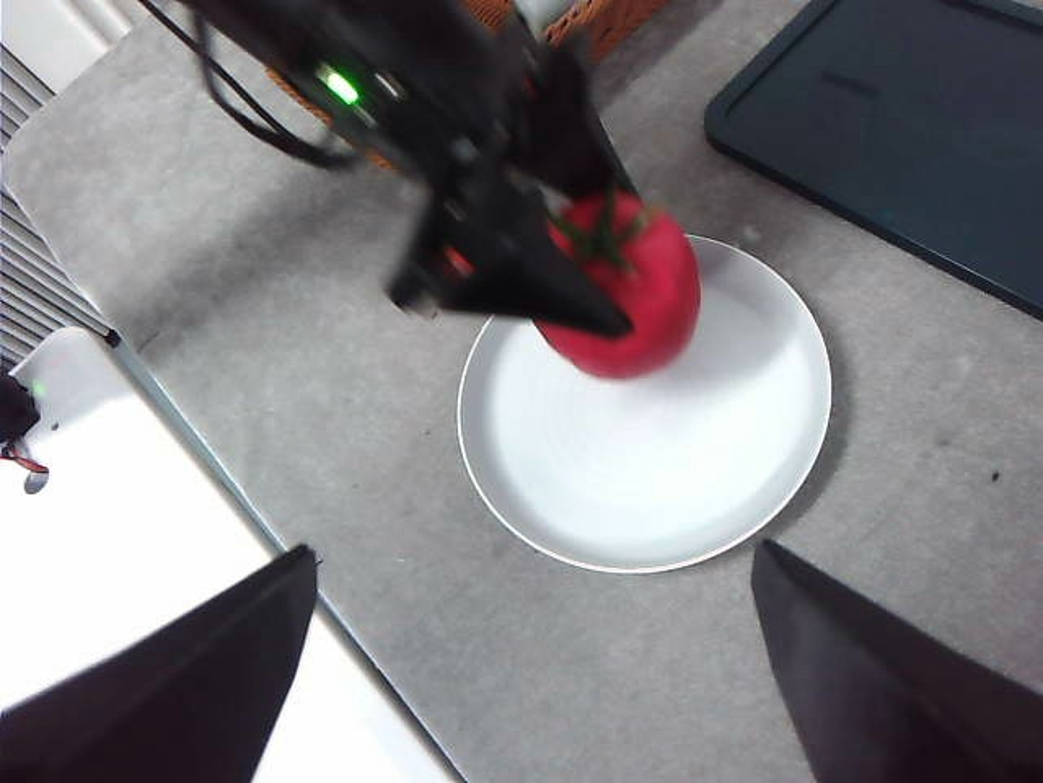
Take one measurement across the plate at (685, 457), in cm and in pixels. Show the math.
Physical size ≈ 18.2 cm
Opposite edges: (478, 491), (825, 345)
Apparent size = √((825 - 478)² + (491 - 345)²) = 376 px
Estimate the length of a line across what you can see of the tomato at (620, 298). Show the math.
Physical size ≈ 8.1 cm
Opposite edges: (609, 379), (635, 195)
Apparent size = √((635 - 609)² + (379 - 195)²) = 186 px
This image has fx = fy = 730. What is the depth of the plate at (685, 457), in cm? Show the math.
Depth = focal length · physical size / apparent size = 730 · 18.2 / 376 = 35.3 cm
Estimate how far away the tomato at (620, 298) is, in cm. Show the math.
Depth = focal length · physical size / apparent size = 730 · 8.1 / 186 = 31.8 cm
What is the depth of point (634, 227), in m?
0.306
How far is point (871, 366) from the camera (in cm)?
35.5
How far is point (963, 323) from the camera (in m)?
0.351
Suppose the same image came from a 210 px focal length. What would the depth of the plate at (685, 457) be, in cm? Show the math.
Depth = focal length · physical size / apparent size = 210 · 18.2 / 376 = 10.2 cm
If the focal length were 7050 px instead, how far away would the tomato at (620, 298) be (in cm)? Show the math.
Depth = focal length · physical size / apparent size = 7050 · 8.1 / 186 = 307.0 cm
